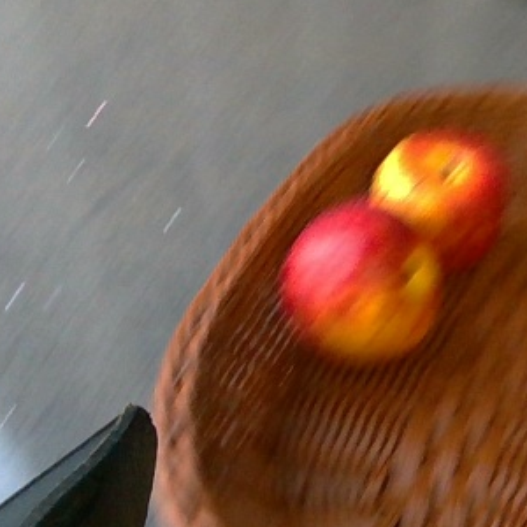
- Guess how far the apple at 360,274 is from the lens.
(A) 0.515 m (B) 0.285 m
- B
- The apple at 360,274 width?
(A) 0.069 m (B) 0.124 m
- A
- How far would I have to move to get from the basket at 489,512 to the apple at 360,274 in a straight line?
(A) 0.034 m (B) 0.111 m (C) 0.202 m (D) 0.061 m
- B
